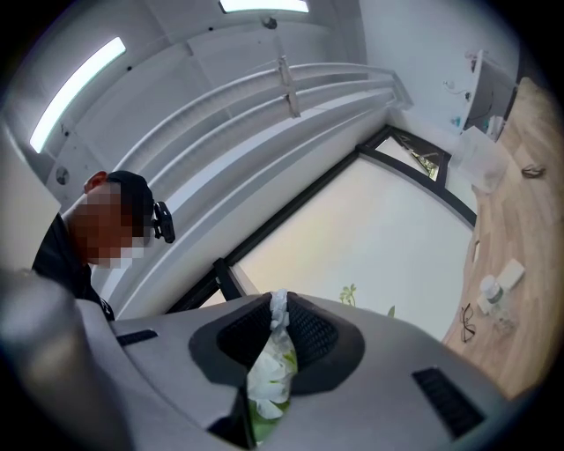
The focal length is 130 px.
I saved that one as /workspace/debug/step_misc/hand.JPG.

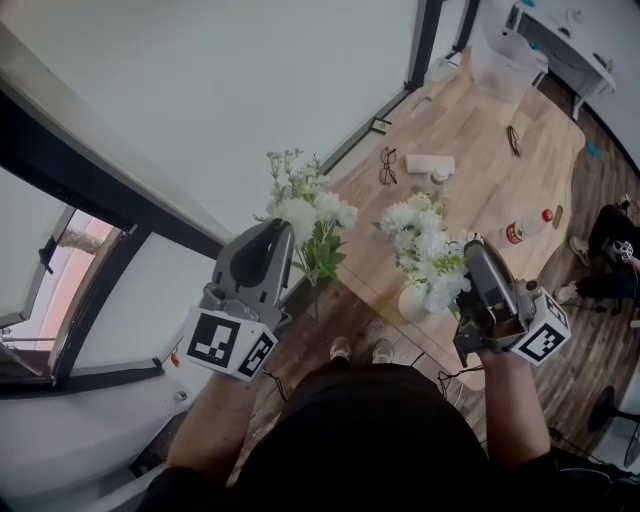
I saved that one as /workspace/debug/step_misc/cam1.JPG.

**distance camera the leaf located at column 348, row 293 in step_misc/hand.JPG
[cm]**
about 67.8 centimetres

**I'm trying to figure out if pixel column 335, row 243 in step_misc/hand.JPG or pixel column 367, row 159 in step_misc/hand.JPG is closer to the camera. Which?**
pixel column 335, row 243 in step_misc/hand.JPG

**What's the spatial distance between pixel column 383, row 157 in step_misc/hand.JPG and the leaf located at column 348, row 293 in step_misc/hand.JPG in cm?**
about 121.3 centimetres

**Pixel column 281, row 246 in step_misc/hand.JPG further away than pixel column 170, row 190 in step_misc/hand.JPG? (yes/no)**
yes

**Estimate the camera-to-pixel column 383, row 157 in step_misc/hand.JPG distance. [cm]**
about 97.3 centimetres

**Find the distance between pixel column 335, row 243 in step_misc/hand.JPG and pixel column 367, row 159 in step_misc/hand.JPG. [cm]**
about 95.9 centimetres

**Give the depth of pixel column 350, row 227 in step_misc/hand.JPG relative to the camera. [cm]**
about 86.1 centimetres

